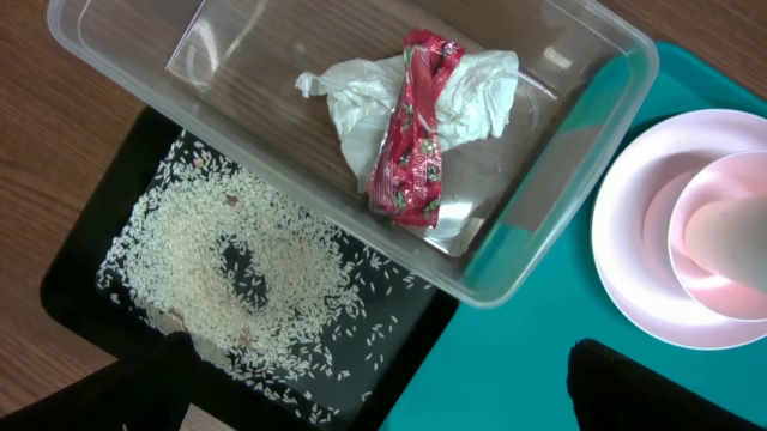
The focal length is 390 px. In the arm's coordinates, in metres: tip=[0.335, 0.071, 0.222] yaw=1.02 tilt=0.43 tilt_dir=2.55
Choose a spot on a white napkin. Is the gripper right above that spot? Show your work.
White napkin: pixel (361, 84)
Going straight down, the gripper lands at: (379, 251)
Error right in the image ~ -0.013 m
Error up in the image ~ 0.118 m
Image right, in the arm's axes = (cos(yaw), sin(yaw)) = (cos(1.02), sin(1.02)) = (0.523, 0.852)
Image up, in the arm's axes = (-sin(yaw), cos(yaw)) = (-0.852, 0.523)
Move = error right * image right + error up * image up = -0.013 * (0.523, 0.852) + 0.118 * (-0.852, 0.523) = (-0.107, 0.051) m
New position = tip + move = (0.335, 0.071) + (-0.107, 0.051) = (0.228, 0.122) m
Distance to move = sqrt((-0.107)**2 + 0.051**2) = 0.119 m
Lined up (within 0.02 m)? 0.119 >= 0.02, so no
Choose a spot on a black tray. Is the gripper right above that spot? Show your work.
Black tray: pixel (80, 309)
Going straight down, the gripper lands at: (379, 251)
Error right in the image ~ -0.238 m
Error up in the image ~ -0.046 m
Image right, in the arm's axes = (cos(yaw), sin(yaw)) = (cos(1.02), sin(1.02)) = (0.523, 0.852)
Image up, in the arm's axes = (-sin(yaw), cos(yaw)) = (-0.852, 0.523)
Move = error right * image right + error up * image up = -0.238 * (0.523, 0.852) + (-0.046) * (-0.852, 0.523) = (-0.085, -0.227) m
New position = tip + move = (0.335, 0.071) + (-0.085, -0.227) = (0.250, -0.156) m
Distance to move = sqrt((-0.085)**2 + (-0.227)**2) = 0.242 m
Lined up (within 0.02 m)? 0.242 >= 0.02, so no
